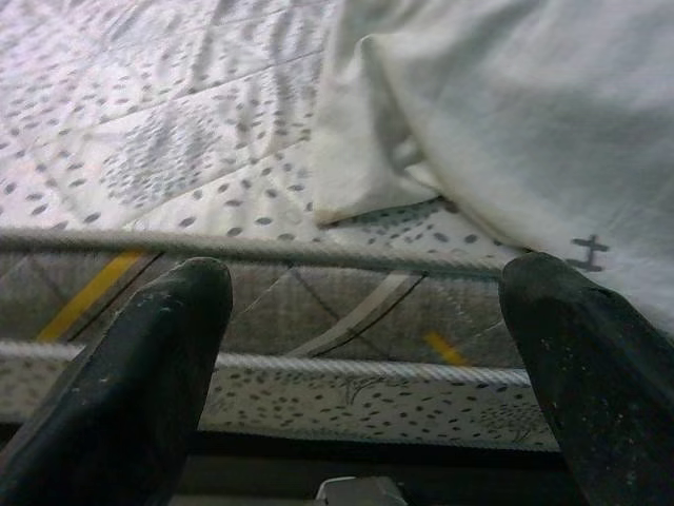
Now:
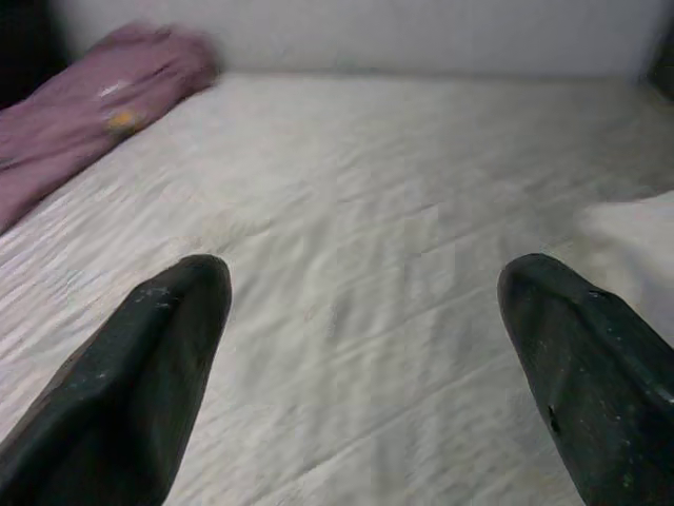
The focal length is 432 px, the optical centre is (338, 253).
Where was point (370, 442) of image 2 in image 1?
[266, 80]
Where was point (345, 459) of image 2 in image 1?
[235, 91]
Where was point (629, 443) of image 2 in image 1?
on the gripper
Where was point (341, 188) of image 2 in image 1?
out of view
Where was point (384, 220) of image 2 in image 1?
out of view
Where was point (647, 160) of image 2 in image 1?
out of view
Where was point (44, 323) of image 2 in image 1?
out of view
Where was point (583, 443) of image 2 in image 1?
on the gripper
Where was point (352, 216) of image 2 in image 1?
out of view
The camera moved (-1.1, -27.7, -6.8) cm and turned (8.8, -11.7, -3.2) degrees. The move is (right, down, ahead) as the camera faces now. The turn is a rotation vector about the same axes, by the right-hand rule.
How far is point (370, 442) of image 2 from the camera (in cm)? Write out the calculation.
In image 1: (266, 80)
Lens distortion: small
Without the rotation = (266, 80) rotated by (-8.8, 11.7, 3.2) degrees = (364, 154)
Parallax in y = 154 - 442 = -288 px
Pixels from centre = 154 - 253 = -99 px
Depth = (focal length * move down - pixels from centre * move ahead) / parallax = (432 * (-27.7) - (-99) * (-6.8)) / (-288) = (-11966.4 - 673.2) / (-288) = -12639.6 / (-288) = 43.9 cm
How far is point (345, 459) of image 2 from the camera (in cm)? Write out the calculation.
In image 1: (235, 91)
Lens distortion: small
Without the rotation = (235, 91) rotated by (-8.8, 11.7, 3.2) degrees = (334, 164)
Parallax in y = 164 - 459 = -295 px
Pixels from centre = 164 - 253 = -89 px
Depth = (focal length * move down - pixels from centre * move ahead) / parallax = (432 * (-27.7) - (-89) * (-6.8)) / (-295) = (-11966.4 - 605.2) / (-295) = -12571.6 / (-295) = 42.6 cm
